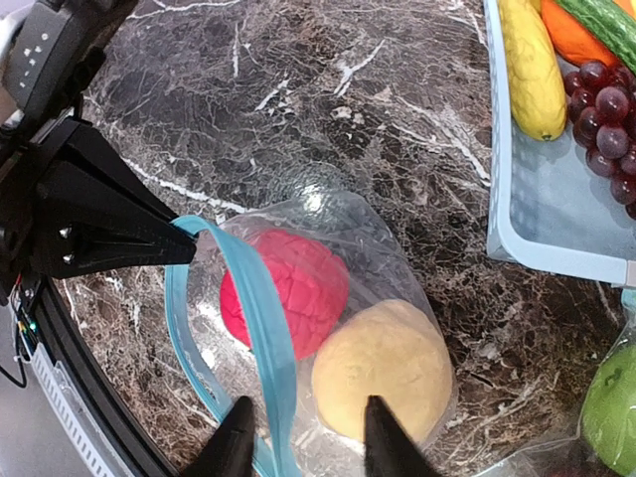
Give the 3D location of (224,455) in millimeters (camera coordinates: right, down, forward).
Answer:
(-19, 48, 64)

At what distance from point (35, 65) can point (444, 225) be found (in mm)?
226

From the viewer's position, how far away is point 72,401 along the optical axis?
0.968 ft

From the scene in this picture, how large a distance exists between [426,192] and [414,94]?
0.264 feet

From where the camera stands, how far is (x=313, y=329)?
152mm

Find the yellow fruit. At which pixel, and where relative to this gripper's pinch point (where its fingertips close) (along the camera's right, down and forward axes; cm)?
(383, 373), offset (3.1, 0.5, 4.0)

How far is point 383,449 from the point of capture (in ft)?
0.234

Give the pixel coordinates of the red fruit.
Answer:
(282, 284)

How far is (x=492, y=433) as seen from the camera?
173 mm

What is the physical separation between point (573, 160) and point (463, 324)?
0.459 feet

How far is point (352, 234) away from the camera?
0.762 ft

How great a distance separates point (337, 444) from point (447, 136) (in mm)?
229

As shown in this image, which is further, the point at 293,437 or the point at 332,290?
the point at 293,437

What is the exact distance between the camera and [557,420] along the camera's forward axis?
0.520 feet

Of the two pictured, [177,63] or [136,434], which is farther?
[177,63]

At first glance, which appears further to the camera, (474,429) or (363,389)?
(474,429)

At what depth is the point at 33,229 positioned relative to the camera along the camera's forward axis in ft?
0.364

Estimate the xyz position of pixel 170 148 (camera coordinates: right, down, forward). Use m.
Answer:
(-0.137, -0.090, 0.311)

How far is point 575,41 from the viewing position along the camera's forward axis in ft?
0.517
